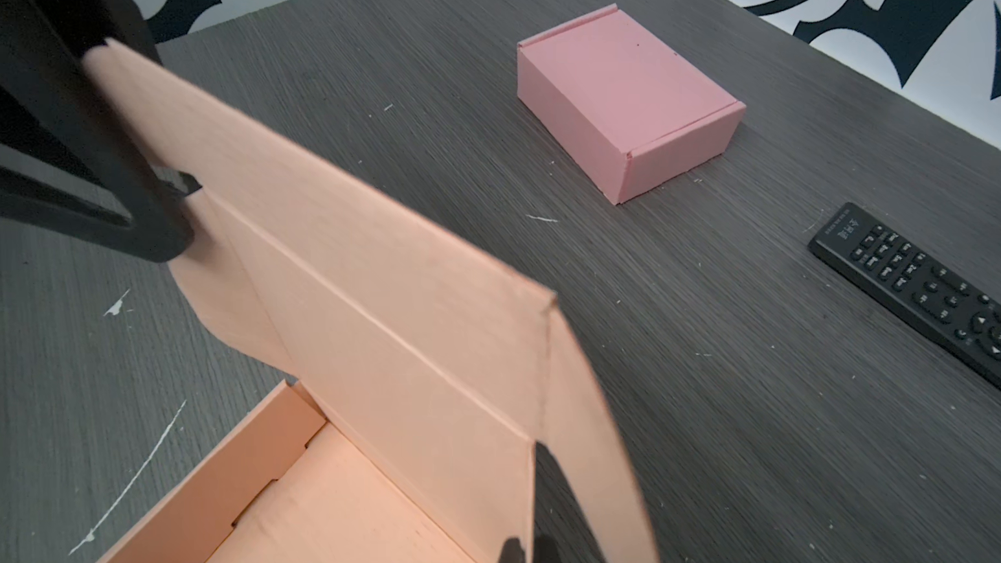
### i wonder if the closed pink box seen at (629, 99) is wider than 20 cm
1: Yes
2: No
2

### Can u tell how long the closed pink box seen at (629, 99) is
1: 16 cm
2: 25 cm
1

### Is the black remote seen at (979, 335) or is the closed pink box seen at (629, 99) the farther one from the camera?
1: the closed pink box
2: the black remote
1

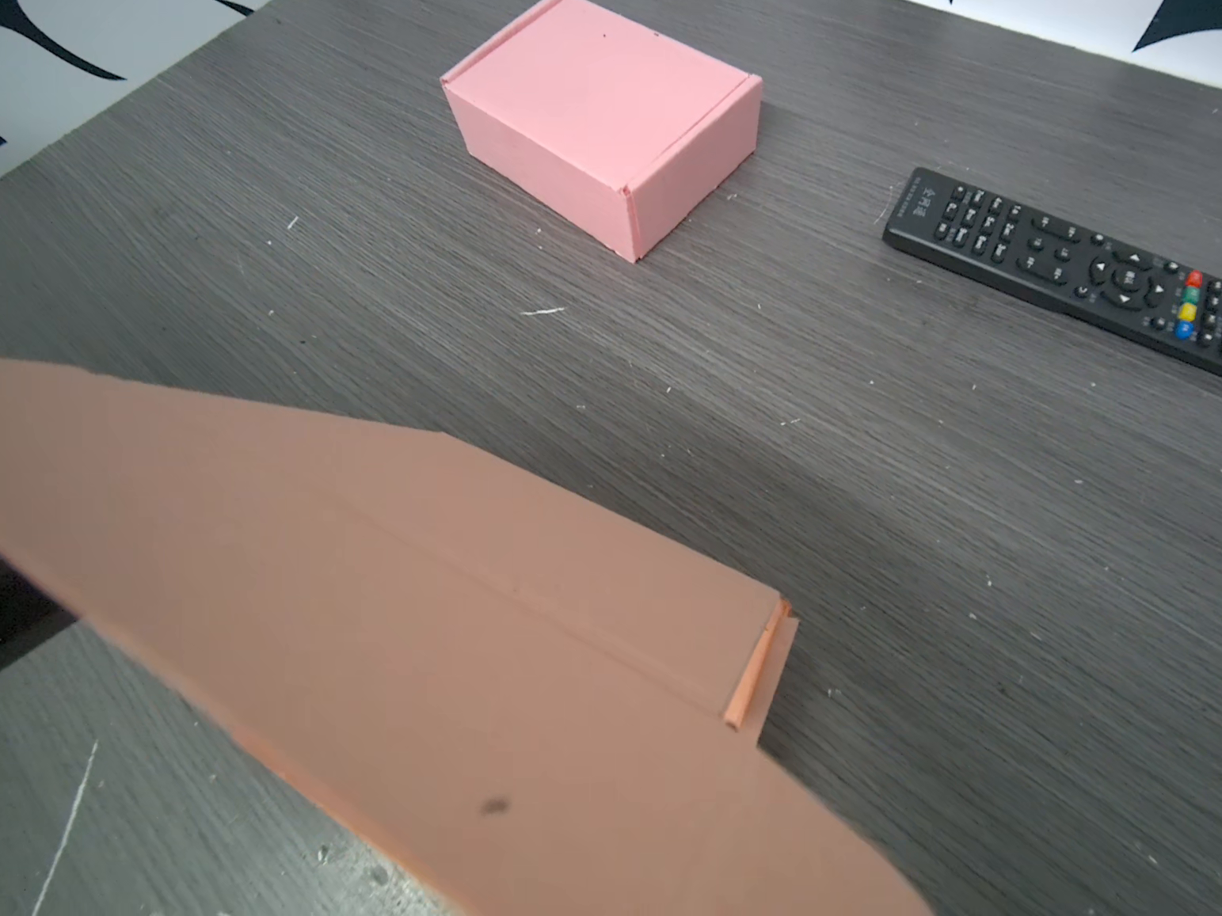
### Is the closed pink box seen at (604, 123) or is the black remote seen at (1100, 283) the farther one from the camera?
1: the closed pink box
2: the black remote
1

